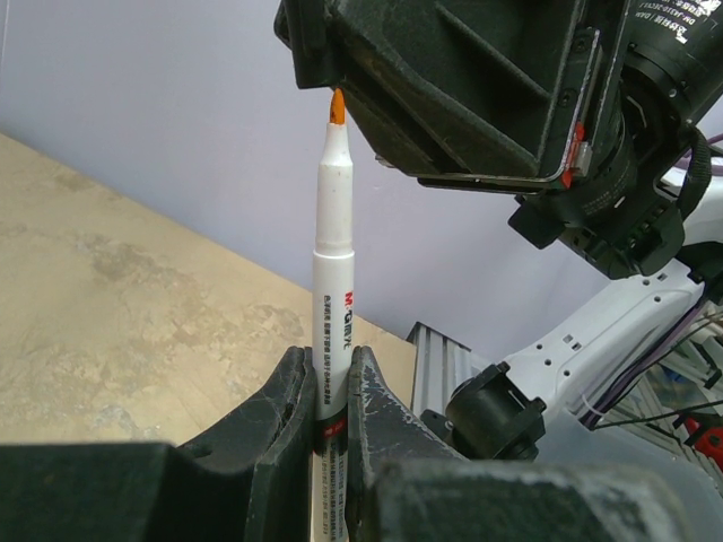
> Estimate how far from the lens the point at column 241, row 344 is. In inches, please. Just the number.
22.3
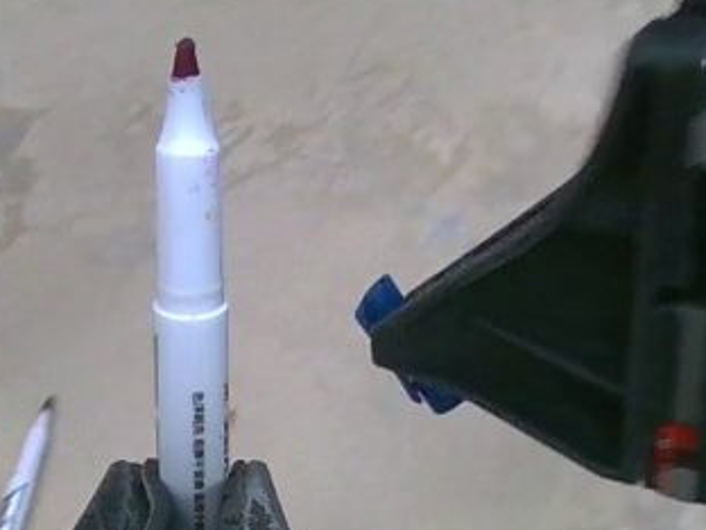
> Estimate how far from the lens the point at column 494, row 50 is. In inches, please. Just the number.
21.5
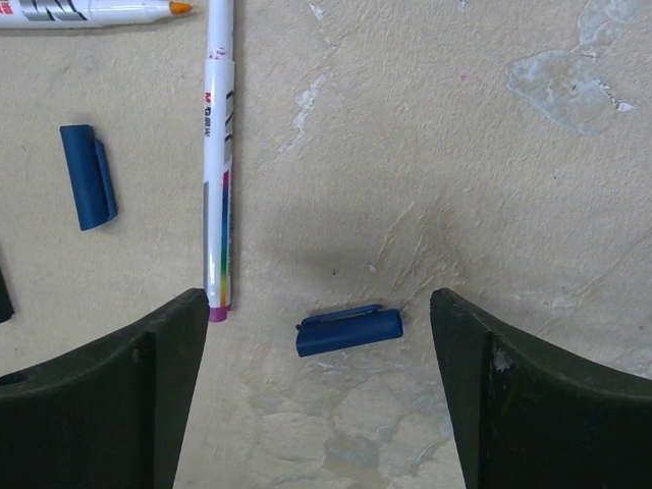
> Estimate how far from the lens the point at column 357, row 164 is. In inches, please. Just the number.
6.1
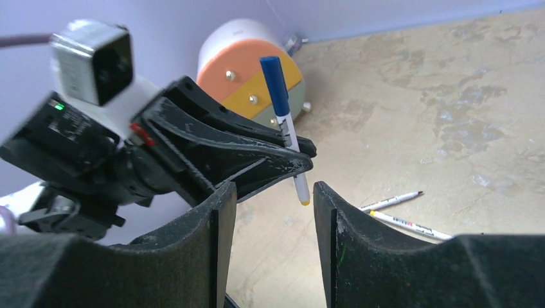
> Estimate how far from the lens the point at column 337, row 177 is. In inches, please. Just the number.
21.0
